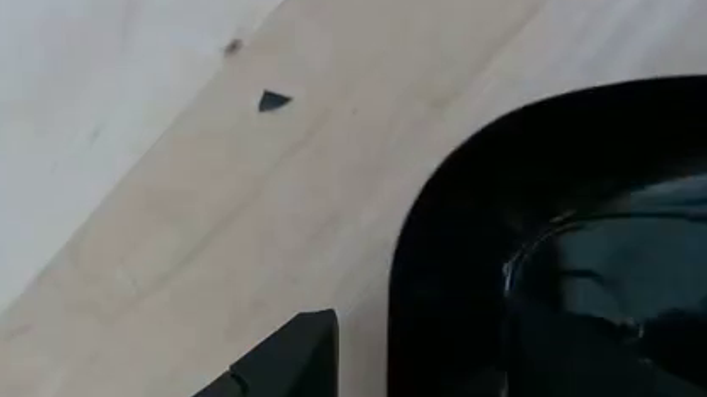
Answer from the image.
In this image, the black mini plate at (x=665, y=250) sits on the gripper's right.
